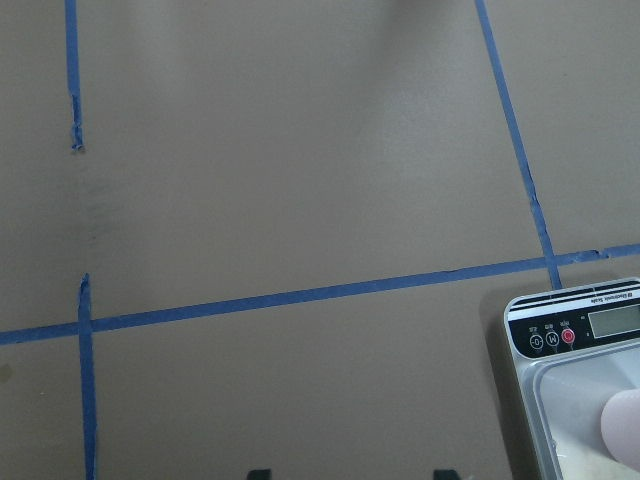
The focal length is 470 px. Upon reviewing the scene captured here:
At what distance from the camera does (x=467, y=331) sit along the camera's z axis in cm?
40.0

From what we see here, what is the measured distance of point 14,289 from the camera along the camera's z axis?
363 millimetres

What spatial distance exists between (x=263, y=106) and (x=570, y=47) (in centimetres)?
32.7

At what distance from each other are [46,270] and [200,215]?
0.127m

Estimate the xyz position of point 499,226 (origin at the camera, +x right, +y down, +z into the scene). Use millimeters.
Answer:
(164, -15, 426)

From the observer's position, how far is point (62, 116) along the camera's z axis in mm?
398

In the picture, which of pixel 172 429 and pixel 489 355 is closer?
pixel 172 429

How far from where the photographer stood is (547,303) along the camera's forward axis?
1.298 ft

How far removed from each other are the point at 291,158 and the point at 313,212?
0.176 ft

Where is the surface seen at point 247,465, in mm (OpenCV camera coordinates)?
(-56, 170, 355)

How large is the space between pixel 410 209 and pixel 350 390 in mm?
166

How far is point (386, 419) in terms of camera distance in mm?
376

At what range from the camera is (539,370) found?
1.204 feet

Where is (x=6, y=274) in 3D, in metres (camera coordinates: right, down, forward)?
(-0.247, 0.025, 0.364)

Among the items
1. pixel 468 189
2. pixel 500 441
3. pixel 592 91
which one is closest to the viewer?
pixel 500 441

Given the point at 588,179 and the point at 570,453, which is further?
the point at 588,179

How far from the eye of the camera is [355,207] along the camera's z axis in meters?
0.413

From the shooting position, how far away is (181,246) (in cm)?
38.6

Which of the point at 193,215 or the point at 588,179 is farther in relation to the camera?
the point at 588,179

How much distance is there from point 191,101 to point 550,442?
1.338ft

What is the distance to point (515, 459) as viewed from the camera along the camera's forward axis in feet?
1.250

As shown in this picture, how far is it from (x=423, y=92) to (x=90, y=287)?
34.4 centimetres

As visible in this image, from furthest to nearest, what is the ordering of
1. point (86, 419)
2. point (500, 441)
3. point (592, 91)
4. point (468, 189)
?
point (592, 91), point (468, 189), point (500, 441), point (86, 419)
